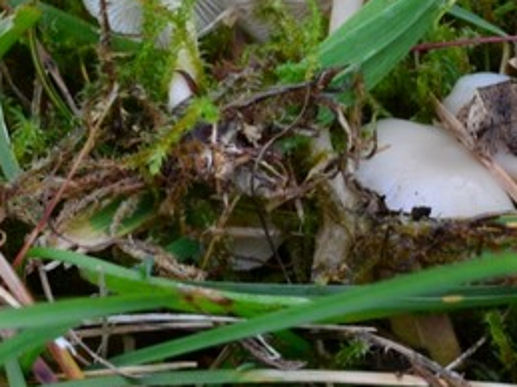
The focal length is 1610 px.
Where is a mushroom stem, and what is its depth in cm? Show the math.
Position in the image: (186, 66)
Opposite edges: (174, 108), (192, 18)
Apparent size = sqrt((192 - 174)^2 + (108 - 18)^2) = 92 px
True size ≈ 1.6 cm
Distance = focal length * true size / apparent size = 1610 * 1.6 / 92 = 28.0 cm
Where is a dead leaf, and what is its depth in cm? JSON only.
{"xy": [506, 120], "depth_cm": 26.7}
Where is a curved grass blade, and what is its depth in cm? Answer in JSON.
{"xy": [312, 290], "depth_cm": 24.3}
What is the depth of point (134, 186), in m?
0.258
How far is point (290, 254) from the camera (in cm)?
26.2
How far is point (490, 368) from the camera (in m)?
0.255
